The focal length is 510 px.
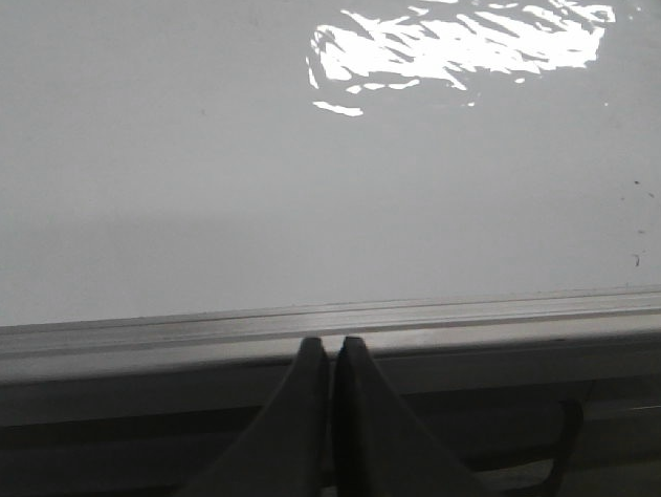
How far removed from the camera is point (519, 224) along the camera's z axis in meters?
0.20

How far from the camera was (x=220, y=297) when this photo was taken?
187 mm

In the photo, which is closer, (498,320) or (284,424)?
(284,424)

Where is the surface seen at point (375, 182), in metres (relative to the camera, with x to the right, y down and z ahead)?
(0.017, -0.025, 0.195)

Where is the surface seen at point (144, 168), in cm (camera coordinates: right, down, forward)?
(-6.8, -2.9, 19.0)

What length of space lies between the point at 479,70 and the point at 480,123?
2.1 centimetres

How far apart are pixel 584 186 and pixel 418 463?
16.6 centimetres

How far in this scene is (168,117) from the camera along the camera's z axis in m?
0.19

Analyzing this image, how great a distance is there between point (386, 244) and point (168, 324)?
82 millimetres

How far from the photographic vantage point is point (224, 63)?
0.19 meters

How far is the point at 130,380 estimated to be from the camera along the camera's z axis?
0.16 meters

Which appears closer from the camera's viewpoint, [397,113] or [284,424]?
[284,424]

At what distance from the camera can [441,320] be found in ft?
0.63

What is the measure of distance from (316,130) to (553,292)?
0.11 metres

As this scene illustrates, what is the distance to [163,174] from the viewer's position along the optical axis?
0.624 ft

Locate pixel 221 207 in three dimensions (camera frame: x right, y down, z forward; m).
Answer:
(-0.040, -0.015, 0.191)

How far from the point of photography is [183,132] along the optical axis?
0.19 meters

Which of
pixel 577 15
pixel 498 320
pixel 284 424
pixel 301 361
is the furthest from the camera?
pixel 577 15

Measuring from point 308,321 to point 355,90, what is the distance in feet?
0.29

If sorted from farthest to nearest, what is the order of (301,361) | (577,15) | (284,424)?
1. (577,15)
2. (301,361)
3. (284,424)

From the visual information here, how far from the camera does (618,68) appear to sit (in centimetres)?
20.6

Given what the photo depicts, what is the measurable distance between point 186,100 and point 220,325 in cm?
8.5

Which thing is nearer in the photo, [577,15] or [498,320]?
[498,320]
